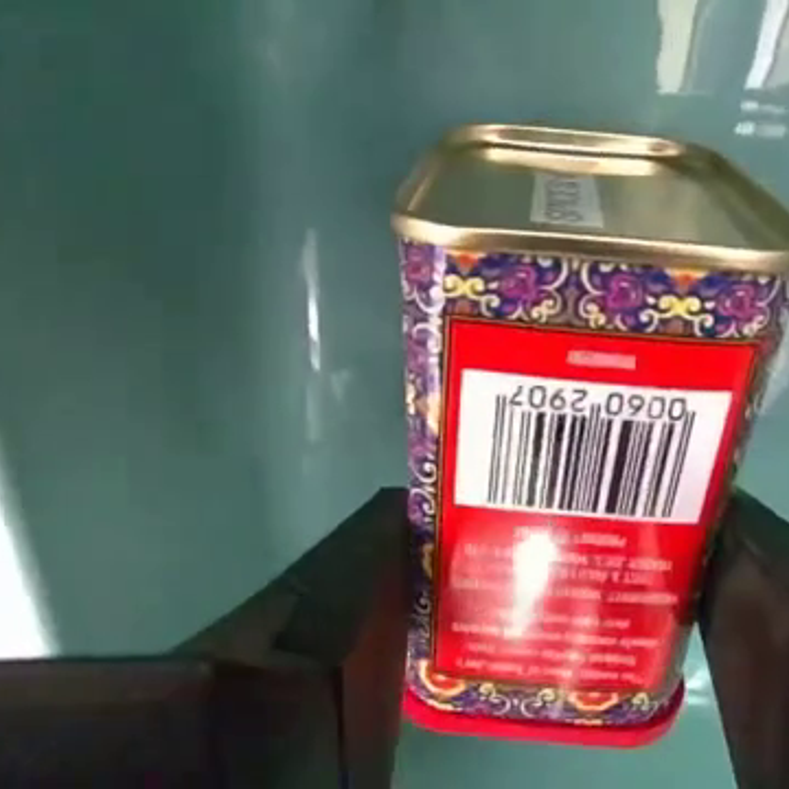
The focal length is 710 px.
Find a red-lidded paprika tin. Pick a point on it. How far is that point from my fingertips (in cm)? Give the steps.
Where the fingertips would meet: pixel (548, 524), depth ≈ 11.0 cm
Red-lidded paprika tin: pixel (605, 259), depth ≈ 7.3 cm
Ahead = object depth − fingertip depth = 7.3 − 11.0 = -3.7 cm
Right of the fingertips ≈ 0.3 cm
Down from the fingertips ≈ -3.4 cm
Total distance = √(ahead² + right² + down²) = √((-3.7)² + 0.3² + (-3.4)²) = 5.0 cm
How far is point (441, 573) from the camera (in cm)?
9.2
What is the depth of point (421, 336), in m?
0.08
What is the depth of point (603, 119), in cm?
13.1
